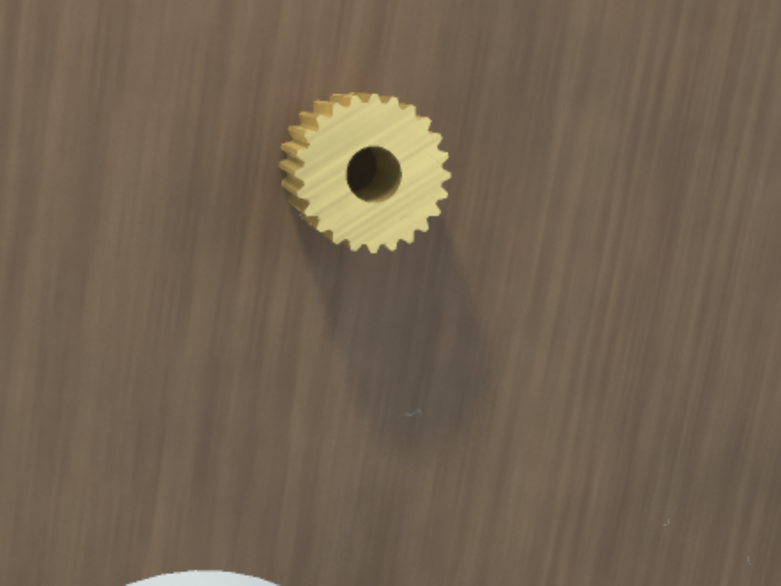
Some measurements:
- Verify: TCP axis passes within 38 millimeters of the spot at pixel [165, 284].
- Nope
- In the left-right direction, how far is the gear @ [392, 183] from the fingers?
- 16 millimeters to the left
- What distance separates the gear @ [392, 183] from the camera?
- 224 millimeters
